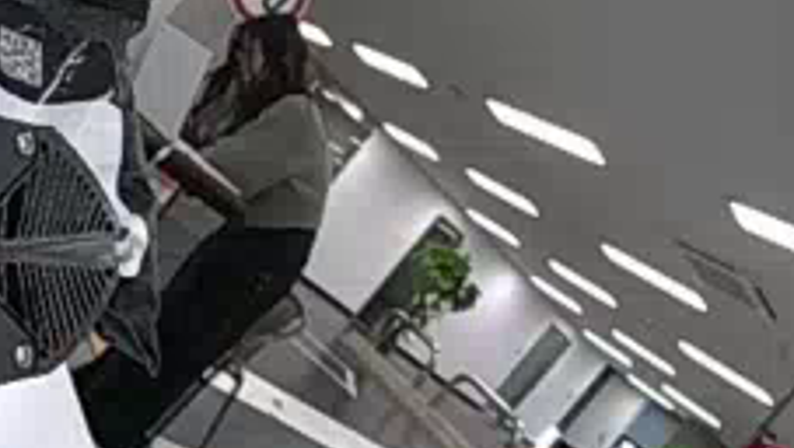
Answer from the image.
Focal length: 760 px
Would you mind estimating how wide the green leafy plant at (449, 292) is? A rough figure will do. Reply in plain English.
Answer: The green leafy plant at (449, 292): about 55 cm.
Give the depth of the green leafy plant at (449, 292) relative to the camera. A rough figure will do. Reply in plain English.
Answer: 702 cm or so.
